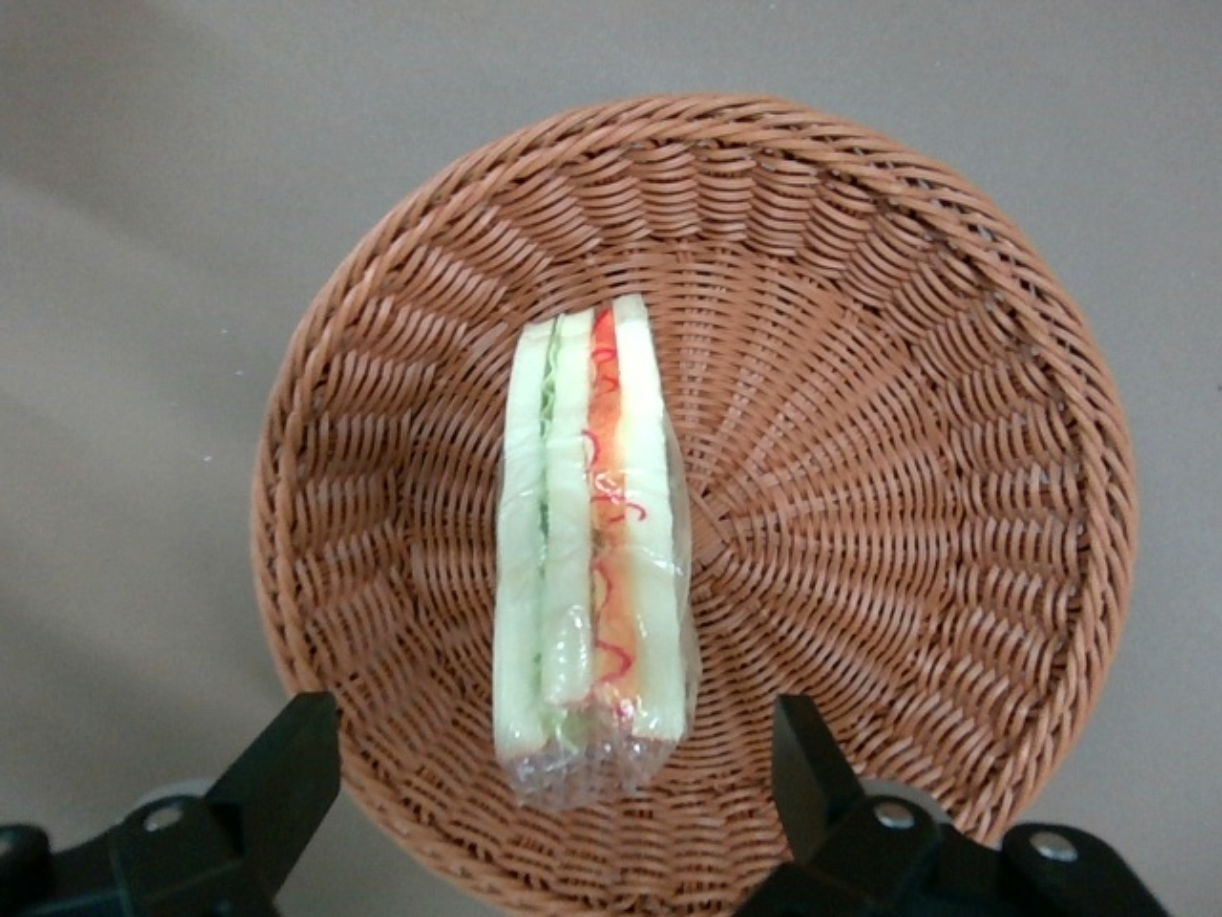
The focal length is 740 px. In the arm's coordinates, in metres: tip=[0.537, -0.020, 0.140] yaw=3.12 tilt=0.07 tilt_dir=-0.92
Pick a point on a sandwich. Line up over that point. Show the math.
Sandwich: at (589, 554)
Spot straight below the gripper: (566, 685)
Offset right in the picture ≈ 0.003 m
Offset up in the picture ≈ 0.028 m
Picture right, in the arm's axes = (cos(yaw), sin(yaw)) = (cos(3.12), sin(3.12)) = (-1.000, 0.022)
Picture up, in the arm's axes = (-sin(yaw), cos(yaw)) = (-0.022, -1.000)
Move = offset right * picture right + offset up * picture up = 0.003 * (-1.000, 0.022) + 0.028 * (-0.022, -1.000) = (-0.004, -0.028) m
Goal = tip + move = (0.537, -0.020) + (-0.004, -0.028) = (0.533, -0.048) m
Distance to move = sqrt((-0.004)^2 + (-0.028)^2) = 0.028 m
Lined up already (within 0.02 m)? 0.028 >= 0.02, so no
